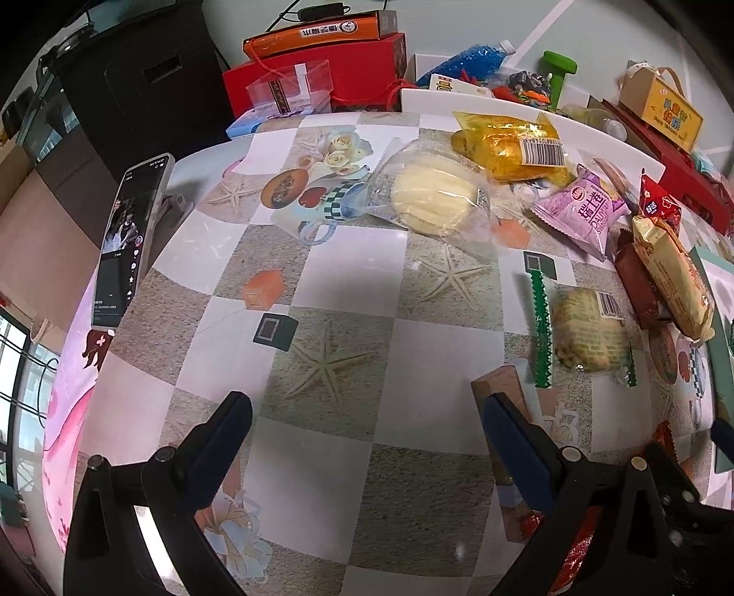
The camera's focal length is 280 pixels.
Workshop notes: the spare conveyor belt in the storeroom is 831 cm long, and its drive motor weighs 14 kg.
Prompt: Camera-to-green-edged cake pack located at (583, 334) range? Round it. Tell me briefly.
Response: 11 cm from the camera.

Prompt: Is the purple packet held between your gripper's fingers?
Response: No, the purple packet is lying on the table near other snacks.

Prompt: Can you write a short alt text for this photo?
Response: Packaged snacks and a phone lie on a checkered tablecloth patterned with starfish, with dark gripper fingers in the foreground.

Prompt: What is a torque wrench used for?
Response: It is used to tighten a bolt or nut to a specific torque.

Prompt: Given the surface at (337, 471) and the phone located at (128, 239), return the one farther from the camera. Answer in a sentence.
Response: The phone located at (128, 239) is the more distant one.

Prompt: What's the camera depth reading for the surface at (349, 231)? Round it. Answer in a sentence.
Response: That's 19 cm.

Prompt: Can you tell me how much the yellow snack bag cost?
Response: I can't tell what it cost, as the photo doesn't show a price for it.

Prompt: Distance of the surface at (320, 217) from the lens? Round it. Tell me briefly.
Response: Roughly 19 cm.

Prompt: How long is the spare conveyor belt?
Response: 831 cm

